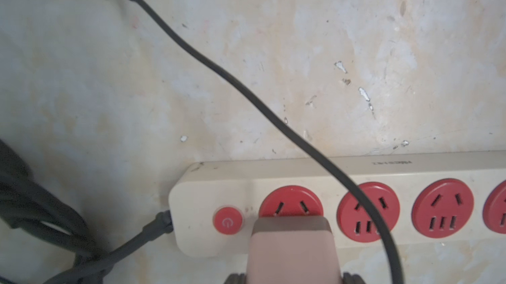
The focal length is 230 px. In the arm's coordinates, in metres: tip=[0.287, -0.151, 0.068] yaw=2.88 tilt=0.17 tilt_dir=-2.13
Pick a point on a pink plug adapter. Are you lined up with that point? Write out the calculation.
Pink plug adapter: pixel (293, 274)
Spot straight below the gripper: (286, 278)
Error right in the picture ~ 0.002 m
Error up in the picture ~ 0.011 m
Picture right, in the arm's axes = (cos(yaw), sin(yaw)) = (cos(2.88), sin(2.88)) = (-0.966, 0.259)
Picture up, in the arm's axes = (-sin(yaw), cos(yaw)) = (-0.259, -0.966)
Move = error right * picture right + error up * picture up = 0.002 * (-0.966, 0.259) + 0.011 * (-0.259, -0.966) = (-0.005, -0.010) m
Goal = tip + move = (0.287, -0.151) + (-0.005, -0.010) = (0.282, -0.161) m
Distance to move = sqrt((-0.005)**2 + (-0.010)**2) = 0.011 m
Lined up (within 0.02 m)? 0.011 < 0.02, so yes
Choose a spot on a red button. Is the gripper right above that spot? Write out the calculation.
Red button: pixel (227, 221)
Spot straight below the gripper: (286, 278)
Error right in the picture ~ -0.030 m
Error up in the picture ~ 0.007 m
Picture right, in the arm's axes = (cos(yaw), sin(yaw)) = (cos(2.88), sin(2.88)) = (-0.966, 0.259)
Picture up, in the arm's axes = (-sin(yaw), cos(yaw)) = (-0.259, -0.966)
Move = error right * picture right + error up * picture up = -0.030 * (-0.966, 0.259) + 0.007 * (-0.259, -0.966) = (0.027, -0.015) m
Goal = tip + move = (0.287, -0.151) + (0.027, -0.015) = (0.314, -0.166) m
Distance to move = sqrt(0.027**2 + (-0.015)**2) = 0.031 m
Lined up (within 0.02 m)? 0.031 >= 0.02, so no
